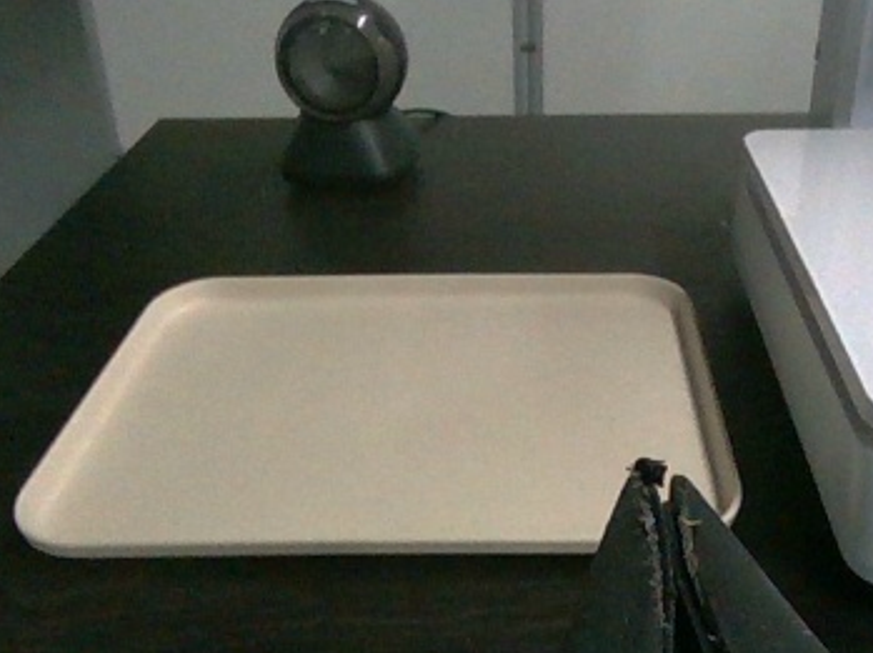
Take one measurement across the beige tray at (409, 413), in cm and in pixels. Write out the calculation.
Actual size ≈ 30.0 cm
Edge pixels: (73, 416), (718, 412)
Apparent size = √((718 - 73)² + (416 - 412)²) = 645 px
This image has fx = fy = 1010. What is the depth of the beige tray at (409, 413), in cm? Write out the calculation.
Distance = focal length · actual size / apparent size = 1010 · 30.0 / 645 = 47.0 cm
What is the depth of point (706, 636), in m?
0.076
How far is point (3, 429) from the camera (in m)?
0.478
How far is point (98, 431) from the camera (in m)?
0.470
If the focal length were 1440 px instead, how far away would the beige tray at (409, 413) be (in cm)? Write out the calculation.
Distance = focal length · actual size / apparent size = 1440 · 30.0 / 645 = 67.0 cm
